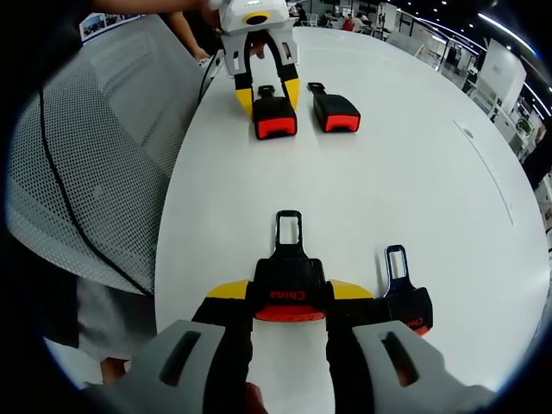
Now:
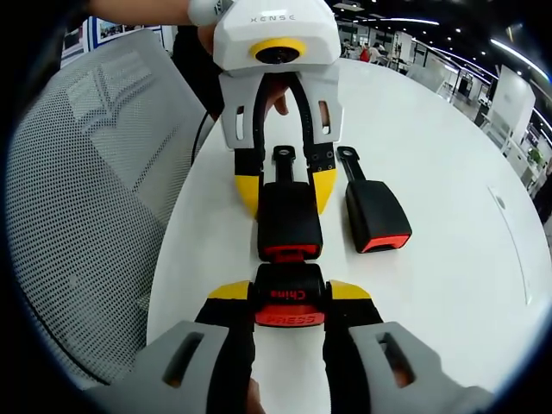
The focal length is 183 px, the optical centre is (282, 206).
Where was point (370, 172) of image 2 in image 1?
hidden
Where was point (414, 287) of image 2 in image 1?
[375, 158]
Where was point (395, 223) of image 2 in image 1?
[347, 110]
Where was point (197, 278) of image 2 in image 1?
[209, 158]
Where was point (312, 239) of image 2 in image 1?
[289, 115]
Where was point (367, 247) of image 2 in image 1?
[328, 124]
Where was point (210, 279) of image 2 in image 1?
[219, 157]
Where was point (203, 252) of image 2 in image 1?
[214, 144]
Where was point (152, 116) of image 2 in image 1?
[166, 73]
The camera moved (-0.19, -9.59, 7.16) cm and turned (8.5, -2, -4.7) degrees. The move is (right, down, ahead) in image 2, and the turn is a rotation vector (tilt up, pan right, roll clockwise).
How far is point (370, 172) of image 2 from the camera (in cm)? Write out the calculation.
Match in image 1: hidden, so can't triangulate
Depth ≈ 22.5 cm
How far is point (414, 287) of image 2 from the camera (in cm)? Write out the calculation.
Match in image 1: (375, 158)
Lens distortion: too large to triangulate
Depth ≈ 12.8 cm
